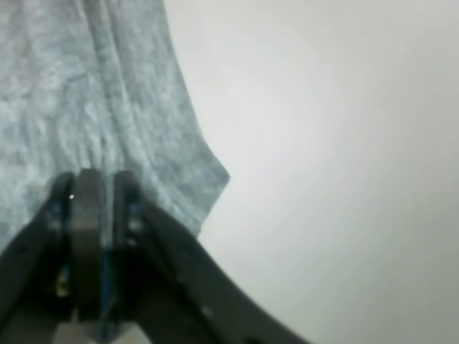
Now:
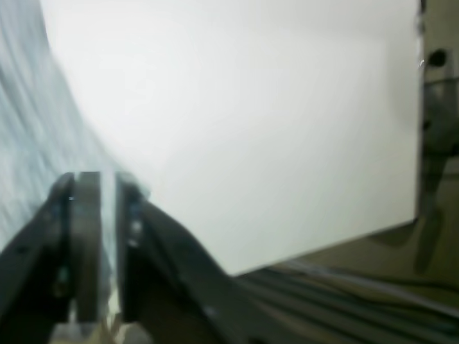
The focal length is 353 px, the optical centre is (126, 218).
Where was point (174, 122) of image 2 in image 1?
out of view
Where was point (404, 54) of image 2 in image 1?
out of view
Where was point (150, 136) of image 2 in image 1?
out of view
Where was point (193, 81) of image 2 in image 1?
out of view
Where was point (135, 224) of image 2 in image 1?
on the gripper
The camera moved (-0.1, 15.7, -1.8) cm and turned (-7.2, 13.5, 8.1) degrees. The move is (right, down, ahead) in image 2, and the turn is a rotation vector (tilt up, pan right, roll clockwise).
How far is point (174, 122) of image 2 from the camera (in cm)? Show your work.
Match in image 1: out of view, so can't triangulate
Depth by eye ≈ 18.6 cm
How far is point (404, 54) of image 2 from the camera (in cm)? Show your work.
Match in image 1: out of view, so can't triangulate
Depth by eye ≈ 26.7 cm
